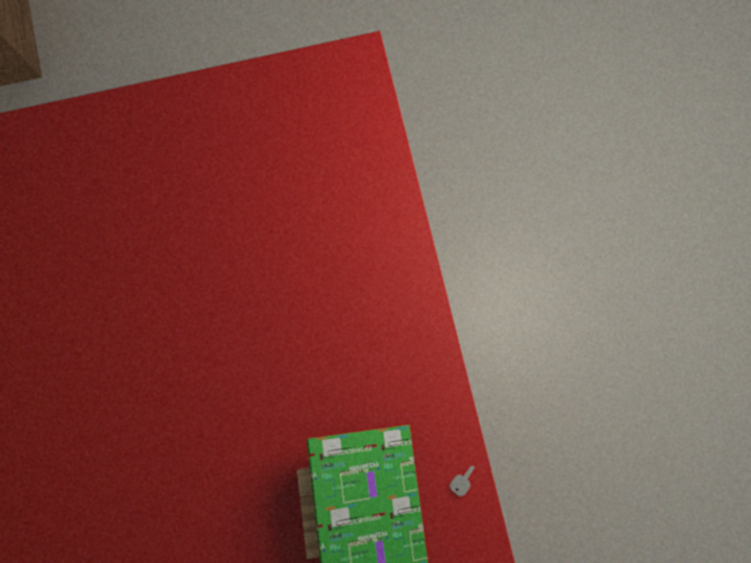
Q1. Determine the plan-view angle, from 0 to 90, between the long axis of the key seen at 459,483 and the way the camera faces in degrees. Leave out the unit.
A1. 37

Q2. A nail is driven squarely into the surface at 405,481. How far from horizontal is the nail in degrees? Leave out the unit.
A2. 65

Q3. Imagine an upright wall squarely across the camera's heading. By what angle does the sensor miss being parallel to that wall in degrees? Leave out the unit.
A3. 80

